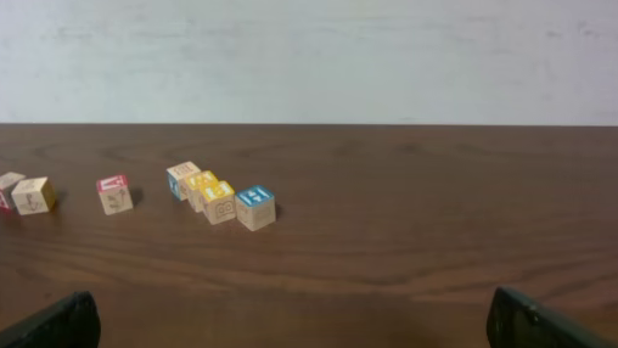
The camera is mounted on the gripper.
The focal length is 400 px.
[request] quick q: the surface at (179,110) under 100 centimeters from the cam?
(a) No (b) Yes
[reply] (b)
